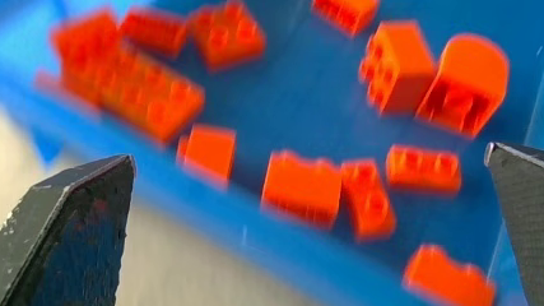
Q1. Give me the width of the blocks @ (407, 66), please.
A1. 1.4 inches, roughly.

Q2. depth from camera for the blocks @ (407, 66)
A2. Looks like 8.6 inches.

